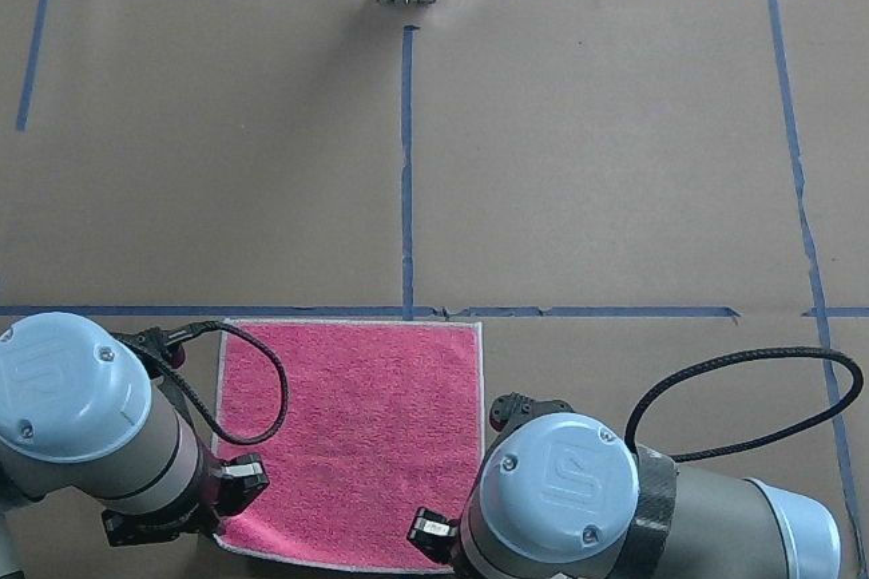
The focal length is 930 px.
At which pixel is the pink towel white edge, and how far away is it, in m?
(385, 421), 0.853 m
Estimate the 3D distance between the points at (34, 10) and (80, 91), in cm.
13.2
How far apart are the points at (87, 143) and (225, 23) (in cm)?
20.7
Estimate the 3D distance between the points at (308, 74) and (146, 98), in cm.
17.1
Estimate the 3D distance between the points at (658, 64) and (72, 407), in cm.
78.3
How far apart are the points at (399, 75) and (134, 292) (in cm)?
36.1
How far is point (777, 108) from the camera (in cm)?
98.5
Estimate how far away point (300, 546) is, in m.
0.805
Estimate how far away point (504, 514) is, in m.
0.483
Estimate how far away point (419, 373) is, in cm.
87.1
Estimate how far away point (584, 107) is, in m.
0.984
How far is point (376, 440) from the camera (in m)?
0.845
